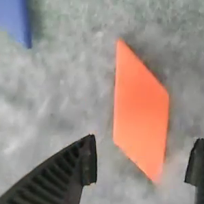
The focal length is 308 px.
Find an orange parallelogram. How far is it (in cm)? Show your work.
Pixel: (141, 107)
Opposite edges: (113, 110), (169, 112)
Size in pixels = sqrt((169 - 113)**2 + (112 - 110)**2) = 56 px
Real size ~ 2.7 cm
Distance from the camera = focal length * real size / size in pixels = 308 * 2.7 / 56 = 14.8 cm
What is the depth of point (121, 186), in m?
0.165
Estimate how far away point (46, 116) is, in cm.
15.4
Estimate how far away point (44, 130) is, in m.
0.156
